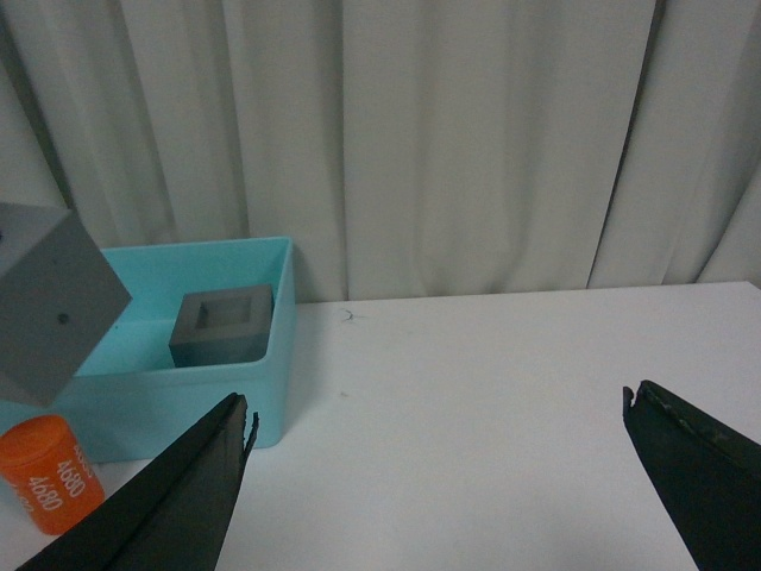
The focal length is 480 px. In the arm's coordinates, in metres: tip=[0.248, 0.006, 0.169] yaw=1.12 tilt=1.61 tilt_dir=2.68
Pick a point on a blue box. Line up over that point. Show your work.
Blue box: pixel (138, 415)
Going straight down, the gripper lands: below the image
Offset right in the image ≈ -0.209 m
Offset up in the image ≈ 0.212 m
Image right, in the arm's axes = (cos(yaw), sin(yaw)) = (cos(1.12), sin(1.12)) = (0.436, 0.900)
Image up, in the arm's axes = (-sin(yaw), cos(yaw)) = (-0.900, 0.436)
Move = offset right · image right + offset up · image up = -0.209 · (0.436, 0.900) + 0.212 · (-0.900, 0.436) = (-0.282, -0.096) m
New position = tip + move = (0.248, 0.006) + (-0.282, -0.096) = (-0.034, -0.090) m
Length of the move = √((-0.282)² + (-0.096)²) = 0.298 m
Lined up before the move (within 0.02 m)? 0.298 ≥ 0.02, so no
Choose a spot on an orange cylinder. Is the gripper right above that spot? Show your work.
Orange cylinder: pixel (45, 469)
Going straight down, the gripper lands: below the image
Offset right in the image ≈ -0.244 m
Offset up in the image ≈ 0.150 m
Image right, in the arm's axes = (cos(yaw), sin(yaw)) = (cos(1.12), sin(1.12)) = (0.436, 0.900)
Image up, in the arm's axes = (-sin(yaw), cos(yaw)) = (-0.900, 0.436)
Move = offset right · image right + offset up · image up = -0.244 · (0.436, 0.900) + 0.150 · (-0.900, 0.436) = (-0.241, -0.154) m
New position = tip + move = (0.248, 0.006) + (-0.241, -0.154) = (0.007, -0.148) m
Length of the move = √((-0.241)² + (-0.154)²) = 0.286 m
Lined up (within 0.02 m)? 0.286 ≥ 0.02, so no
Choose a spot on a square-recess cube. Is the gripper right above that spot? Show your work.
Square-recess cube: pixel (222, 326)
Going straight down, the gripper lands: below the image
Offset right in the image ≈ -0.160 m
Offset up in the image ≈ 0.296 m
Image right, in the arm's axes = (cos(yaw), sin(yaw)) = (cos(1.12), sin(1.12)) = (0.436, 0.900)
Image up, in the arm's axes = (-sin(yaw), cos(yaw)) = (-0.900, 0.436)
Move = offset right · image right + offset up · image up = -0.160 · (0.436, 0.900) + 0.296 · (-0.900, 0.436) = (-0.336, -0.015) m
New position = tip + move = (0.248, 0.006) + (-0.336, -0.015) = (-0.088, -0.009) m
Length of the move = √((-0.336)² + (-0.015)²) = 0.336 m
Lined up (within 0.02 m)? 0.336 ≥ 0.02, so no
